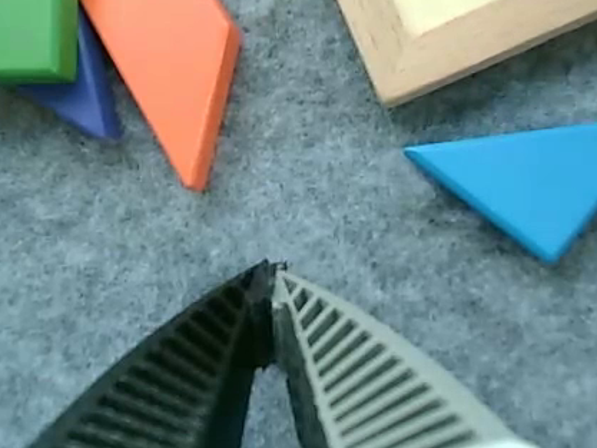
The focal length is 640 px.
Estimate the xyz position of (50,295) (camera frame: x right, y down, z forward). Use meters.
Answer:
(-0.053, 0.015, 0.141)

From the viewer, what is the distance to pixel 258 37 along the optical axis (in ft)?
0.430

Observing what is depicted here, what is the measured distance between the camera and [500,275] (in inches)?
4.78

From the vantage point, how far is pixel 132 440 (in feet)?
0.277

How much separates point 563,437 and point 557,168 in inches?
1.93

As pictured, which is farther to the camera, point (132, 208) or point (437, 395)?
point (132, 208)

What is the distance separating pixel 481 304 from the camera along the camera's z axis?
122 mm

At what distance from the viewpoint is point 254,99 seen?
131mm

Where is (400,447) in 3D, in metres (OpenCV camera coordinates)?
(0.012, 0.027, 0.080)

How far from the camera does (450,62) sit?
0.118 meters

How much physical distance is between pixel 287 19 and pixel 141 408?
3.15 inches

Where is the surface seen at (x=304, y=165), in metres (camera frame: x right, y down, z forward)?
(0.001, -0.012, 0.129)

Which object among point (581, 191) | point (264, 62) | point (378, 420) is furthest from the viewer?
point (264, 62)

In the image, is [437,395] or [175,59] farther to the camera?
[175,59]

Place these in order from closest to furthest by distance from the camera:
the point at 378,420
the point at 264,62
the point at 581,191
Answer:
the point at 378,420 < the point at 581,191 < the point at 264,62

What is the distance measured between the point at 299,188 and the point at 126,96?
1.67 inches

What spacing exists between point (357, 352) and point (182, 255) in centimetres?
5.1

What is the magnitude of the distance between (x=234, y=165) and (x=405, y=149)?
0.035m

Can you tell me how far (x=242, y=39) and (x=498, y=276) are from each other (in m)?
0.069

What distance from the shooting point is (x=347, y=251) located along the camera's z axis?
0.418 feet

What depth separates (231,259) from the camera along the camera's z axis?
13.2 cm

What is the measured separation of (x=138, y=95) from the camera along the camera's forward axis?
0.421ft
